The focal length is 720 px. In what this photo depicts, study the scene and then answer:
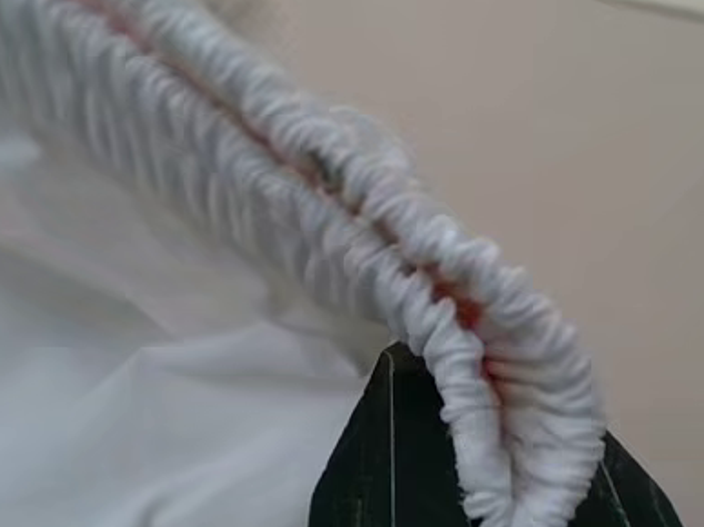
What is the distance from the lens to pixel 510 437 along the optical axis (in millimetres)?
64

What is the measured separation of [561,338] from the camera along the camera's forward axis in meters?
0.06

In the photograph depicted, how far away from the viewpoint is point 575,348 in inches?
2.51

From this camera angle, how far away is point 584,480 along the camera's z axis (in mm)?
61

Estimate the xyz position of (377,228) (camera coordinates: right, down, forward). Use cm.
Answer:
(0.3, -0.3, 6.9)

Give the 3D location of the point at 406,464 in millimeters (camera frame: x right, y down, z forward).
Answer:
(5, 17, 61)

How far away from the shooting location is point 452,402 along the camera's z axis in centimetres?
6.4

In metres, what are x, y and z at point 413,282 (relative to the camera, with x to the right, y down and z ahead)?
(0.006, 0.002, 0.068)

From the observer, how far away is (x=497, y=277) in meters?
0.07

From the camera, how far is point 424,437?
0.06m

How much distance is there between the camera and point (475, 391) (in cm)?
6.5

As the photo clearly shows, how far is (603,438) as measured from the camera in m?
0.06
